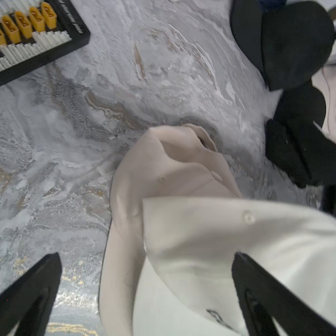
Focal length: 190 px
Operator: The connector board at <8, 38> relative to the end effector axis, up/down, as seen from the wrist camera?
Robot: Up: 10.4 cm
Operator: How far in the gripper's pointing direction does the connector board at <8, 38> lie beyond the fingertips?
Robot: 15.8 cm
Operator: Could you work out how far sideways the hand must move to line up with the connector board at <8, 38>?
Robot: Left: 14.0 cm
